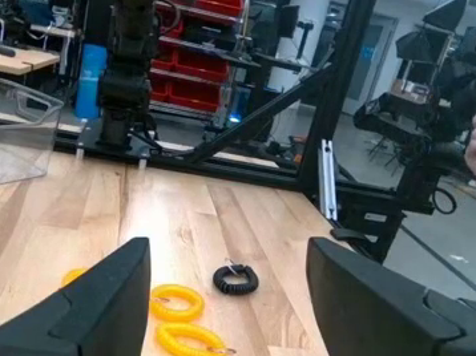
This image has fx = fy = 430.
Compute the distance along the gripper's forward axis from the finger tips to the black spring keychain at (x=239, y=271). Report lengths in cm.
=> 32.2
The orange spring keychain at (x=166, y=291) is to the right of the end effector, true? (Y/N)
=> N
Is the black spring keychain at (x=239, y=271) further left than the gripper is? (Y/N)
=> N
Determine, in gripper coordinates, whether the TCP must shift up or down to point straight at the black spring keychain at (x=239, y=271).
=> down
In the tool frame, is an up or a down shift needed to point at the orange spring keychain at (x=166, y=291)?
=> down
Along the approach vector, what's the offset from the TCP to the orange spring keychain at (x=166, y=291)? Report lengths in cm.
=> 26.3
